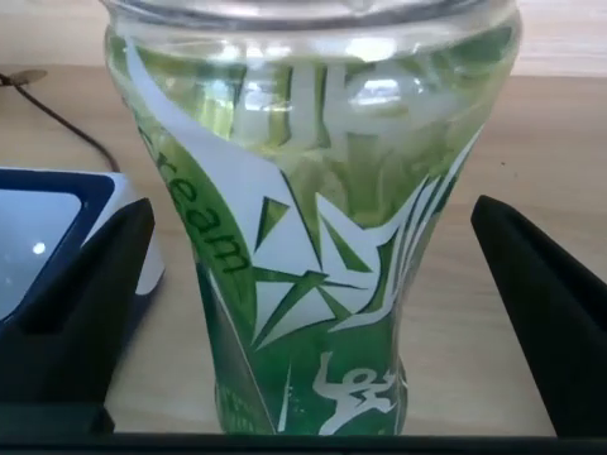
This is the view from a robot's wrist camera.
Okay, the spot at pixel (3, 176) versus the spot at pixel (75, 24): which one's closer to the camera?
the spot at pixel (3, 176)
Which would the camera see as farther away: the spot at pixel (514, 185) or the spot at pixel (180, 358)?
The spot at pixel (514, 185) is more distant.
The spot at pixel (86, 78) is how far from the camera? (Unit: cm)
The spot at pixel (86, 78) sits about 40.7 cm away.
